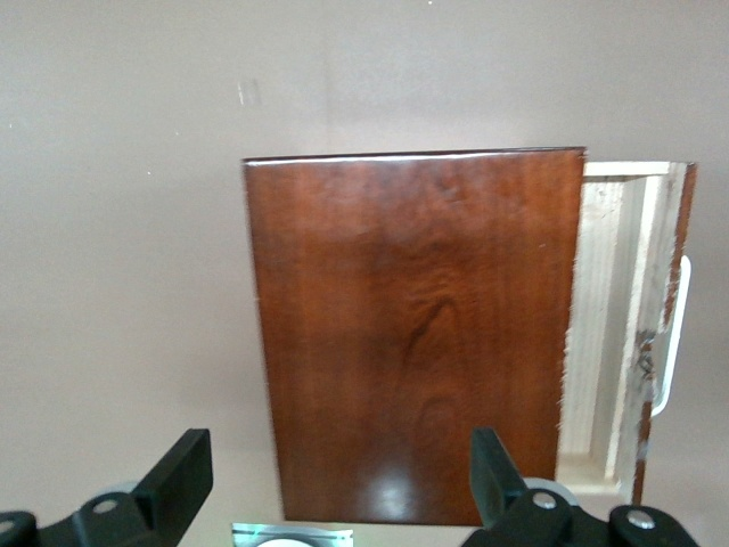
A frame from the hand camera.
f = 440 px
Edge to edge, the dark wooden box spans 0.250 m.
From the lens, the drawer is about 0.441 m away.
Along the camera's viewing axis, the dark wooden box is 0.367 m out.
